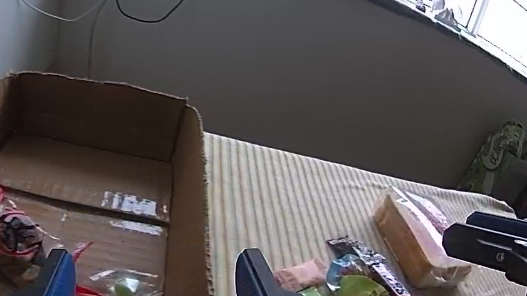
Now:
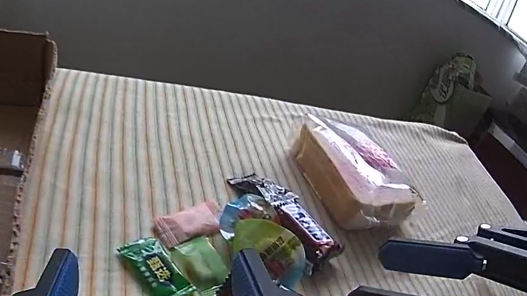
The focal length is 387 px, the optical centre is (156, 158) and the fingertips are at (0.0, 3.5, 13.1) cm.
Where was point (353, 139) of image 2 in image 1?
[425, 209]
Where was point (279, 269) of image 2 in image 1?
out of view
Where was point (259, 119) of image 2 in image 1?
[347, 187]
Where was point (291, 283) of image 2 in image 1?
out of view
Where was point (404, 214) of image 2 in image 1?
[462, 276]
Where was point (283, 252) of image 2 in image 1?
out of view
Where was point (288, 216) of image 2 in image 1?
[378, 274]
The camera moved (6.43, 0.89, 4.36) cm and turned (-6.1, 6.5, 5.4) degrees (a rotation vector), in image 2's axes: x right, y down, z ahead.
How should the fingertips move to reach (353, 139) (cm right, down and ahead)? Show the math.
In image 1: (425, 209)
Lens distortion: too large to triangulate
Estimated depth: about 29.8 cm
Right of the camera: about 16.8 cm
Down from the camera: about -1.6 cm
From the fingertips = (right, down, depth) - fingertips = (16.8, -1.6, 29.8) - (0.0, 3.5, 13.1) = (16.8, -5.1, 16.7) cm
Between the fingers? no
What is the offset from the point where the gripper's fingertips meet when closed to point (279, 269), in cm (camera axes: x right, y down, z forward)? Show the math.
In image 1: out of view, so can't triangulate
Estimated depth: about 21.3 cm
Right of the camera: about 7.2 cm
Down from the camera: about 6.5 cm
From the fingertips = (right, down, depth) - fingertips = (7.2, 6.5, 21.3) - (0.0, 3.5, 13.1) = (7.2, 3.0, 8.2) cm
Between the fingers? no
